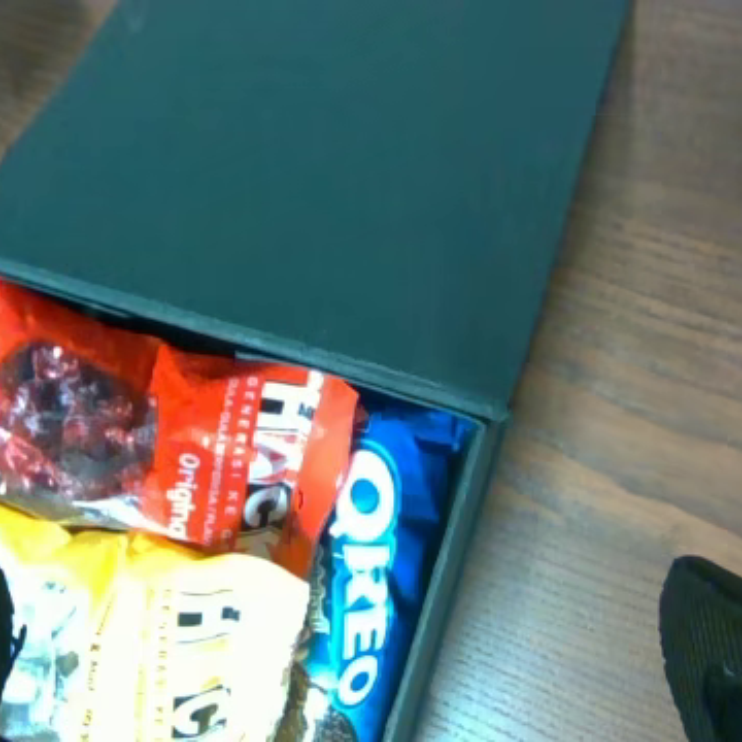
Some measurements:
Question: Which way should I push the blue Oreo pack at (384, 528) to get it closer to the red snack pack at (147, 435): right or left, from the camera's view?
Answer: left

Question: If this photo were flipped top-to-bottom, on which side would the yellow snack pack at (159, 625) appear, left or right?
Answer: left

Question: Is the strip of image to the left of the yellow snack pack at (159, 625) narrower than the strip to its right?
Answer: yes

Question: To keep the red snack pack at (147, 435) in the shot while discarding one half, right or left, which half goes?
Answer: right

